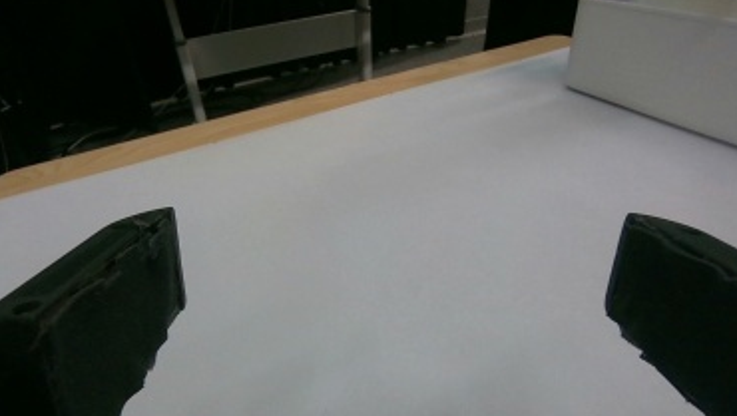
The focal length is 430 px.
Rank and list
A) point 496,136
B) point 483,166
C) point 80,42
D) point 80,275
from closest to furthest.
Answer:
point 80,275, point 483,166, point 496,136, point 80,42

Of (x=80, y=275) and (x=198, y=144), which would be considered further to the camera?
(x=198, y=144)

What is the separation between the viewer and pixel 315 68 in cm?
232.4

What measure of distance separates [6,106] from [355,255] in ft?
5.504

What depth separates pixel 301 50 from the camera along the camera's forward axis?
5.924 ft

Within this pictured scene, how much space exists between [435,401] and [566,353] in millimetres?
73

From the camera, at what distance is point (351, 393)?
20.2cm

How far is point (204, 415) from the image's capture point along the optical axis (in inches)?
7.61

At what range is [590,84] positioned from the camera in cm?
45.6

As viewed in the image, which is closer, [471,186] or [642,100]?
[471,186]

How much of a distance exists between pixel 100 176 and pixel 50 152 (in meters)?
1.633

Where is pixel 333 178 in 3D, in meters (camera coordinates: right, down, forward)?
(-0.029, -0.024, 0.350)

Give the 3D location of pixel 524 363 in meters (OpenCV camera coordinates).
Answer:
(0.076, 0.076, 0.213)

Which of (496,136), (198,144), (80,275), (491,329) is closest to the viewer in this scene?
(80,275)

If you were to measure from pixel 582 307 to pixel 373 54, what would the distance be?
2462 mm

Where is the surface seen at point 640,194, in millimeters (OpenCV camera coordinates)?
(200, -10, 324)

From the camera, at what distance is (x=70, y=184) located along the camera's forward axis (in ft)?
1.147

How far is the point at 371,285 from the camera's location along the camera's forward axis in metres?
0.256

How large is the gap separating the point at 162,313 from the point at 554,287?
0.748 ft

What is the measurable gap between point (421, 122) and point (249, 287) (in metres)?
0.247

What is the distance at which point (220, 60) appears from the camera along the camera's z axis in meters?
1.648

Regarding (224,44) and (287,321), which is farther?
(224,44)

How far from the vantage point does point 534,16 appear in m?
1.370
